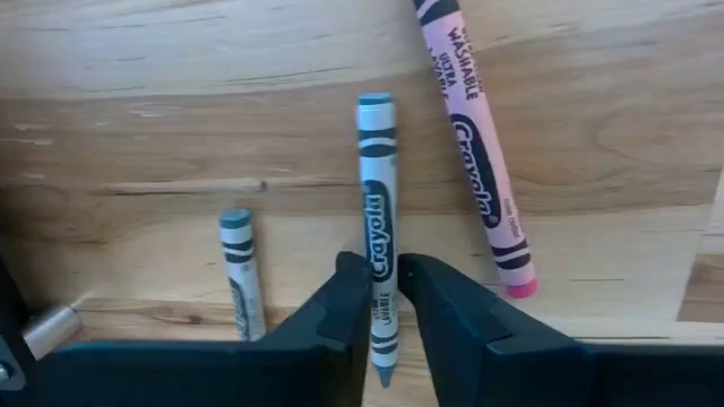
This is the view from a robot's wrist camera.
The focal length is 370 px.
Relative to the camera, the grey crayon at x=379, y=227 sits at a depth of 8.6 centimeters.
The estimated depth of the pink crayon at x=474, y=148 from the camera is 7.7 centimeters.
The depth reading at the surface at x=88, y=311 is 13.7 centimeters.
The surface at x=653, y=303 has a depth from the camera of 9.1 centimeters.
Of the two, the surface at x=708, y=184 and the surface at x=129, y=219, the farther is the surface at x=129, y=219.
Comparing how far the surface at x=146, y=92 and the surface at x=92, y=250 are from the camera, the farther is the surface at x=92, y=250.
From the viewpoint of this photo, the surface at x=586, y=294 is 9.3 centimeters away.
